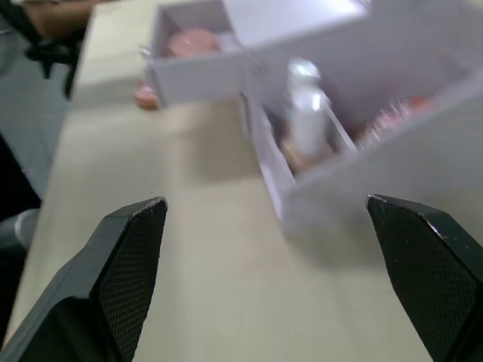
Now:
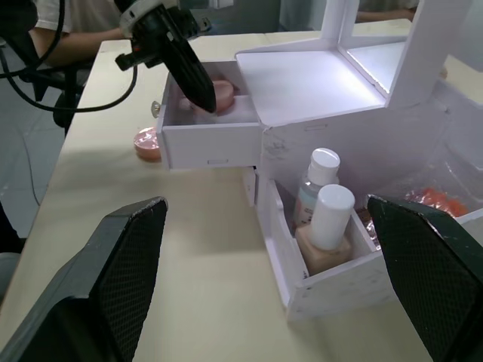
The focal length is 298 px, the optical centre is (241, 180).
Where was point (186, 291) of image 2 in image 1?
[189, 214]
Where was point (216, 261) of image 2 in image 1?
[216, 187]
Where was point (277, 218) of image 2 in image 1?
[265, 137]
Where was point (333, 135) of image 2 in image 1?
[314, 51]
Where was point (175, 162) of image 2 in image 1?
[167, 98]
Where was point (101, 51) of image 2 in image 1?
[94, 15]
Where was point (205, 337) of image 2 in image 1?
[209, 249]
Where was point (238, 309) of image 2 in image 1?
[237, 224]
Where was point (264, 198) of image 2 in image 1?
[256, 126]
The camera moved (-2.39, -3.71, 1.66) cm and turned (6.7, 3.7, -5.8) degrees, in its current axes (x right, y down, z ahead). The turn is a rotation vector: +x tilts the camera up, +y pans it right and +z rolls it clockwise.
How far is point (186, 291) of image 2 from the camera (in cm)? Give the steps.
In image 1: (189, 214)
Lens distortion: small
With the camera's turn undone = (189, 214) rotated by (-6.7, -3.7, 5.8) degrees = (163, 244)
Parallax in y = 244 - 291 = -47 px
Pixels from centre = 244 - 180 = 64 px
Depth = (focal length · move down - pixels from centre · move ahead) / parallax = (298 · (-3.71) - 64 · 1.66) / (-47) = (-1105.58 - 106.24) / (-47) = -1211.82 / (-47) = 25.8 cm
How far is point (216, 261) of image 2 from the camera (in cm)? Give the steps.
In image 1: (216, 187)
Lens distortion: small
With the camera's turn undone = (216, 187) rotated by (-6.7, -3.7, 5.8) degrees = (194, 219)
Parallax in y = 219 - 261 = -42 px
Pixels from centre = 219 - 180 = 39 px
Depth = (focal length · move down - pixels from centre · move ahead) / parallax = (298 · (-3.71) - 39 · 1.66) / (-42) = (-1105.58 - 64.74) / (-42) = -1170.32 / (-42) = 27.9 cm
